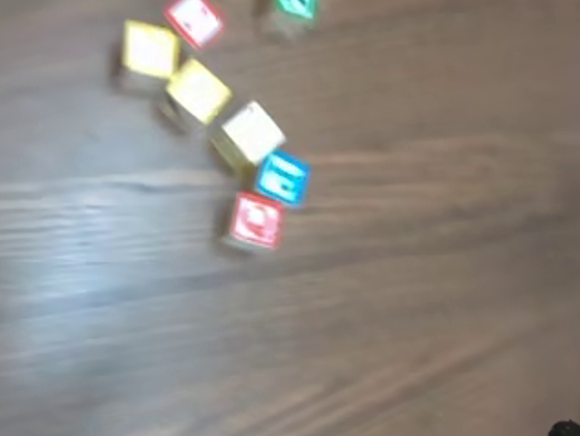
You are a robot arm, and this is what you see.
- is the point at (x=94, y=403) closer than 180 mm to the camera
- Nope.
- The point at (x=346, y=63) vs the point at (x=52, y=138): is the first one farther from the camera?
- Yep.
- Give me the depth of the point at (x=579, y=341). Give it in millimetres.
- About 534 mm.
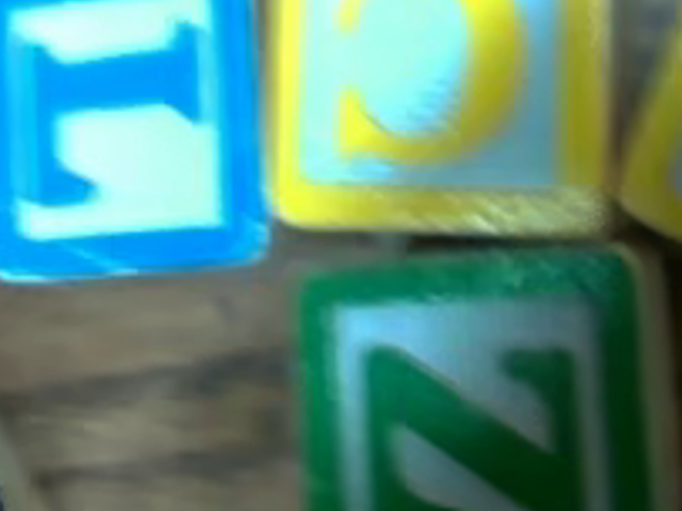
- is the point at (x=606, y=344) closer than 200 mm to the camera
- Yep.
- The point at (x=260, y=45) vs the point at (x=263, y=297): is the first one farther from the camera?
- Nope.
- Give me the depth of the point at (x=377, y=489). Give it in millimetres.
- About 96 mm.
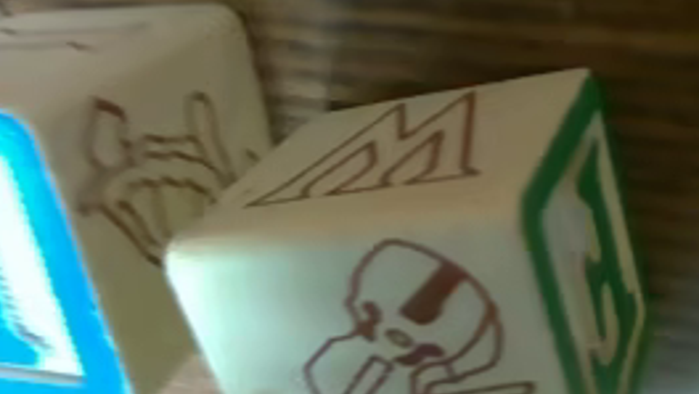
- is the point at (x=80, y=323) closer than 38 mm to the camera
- Nope.
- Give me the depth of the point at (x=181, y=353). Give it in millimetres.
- About 86 mm.
